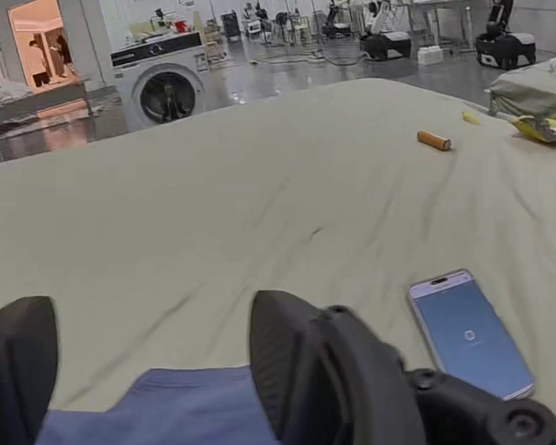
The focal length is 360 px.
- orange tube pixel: (x=434, y=139)
